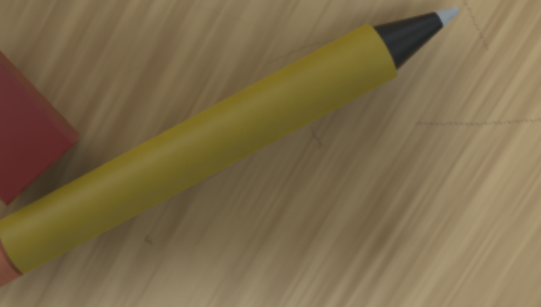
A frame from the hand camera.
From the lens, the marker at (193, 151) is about 18.1 cm away.
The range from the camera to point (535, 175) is 20.9 cm.
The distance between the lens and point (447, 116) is 20.2 cm.
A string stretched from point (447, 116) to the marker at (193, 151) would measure 6.1 cm.
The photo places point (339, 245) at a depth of 20.5 cm.
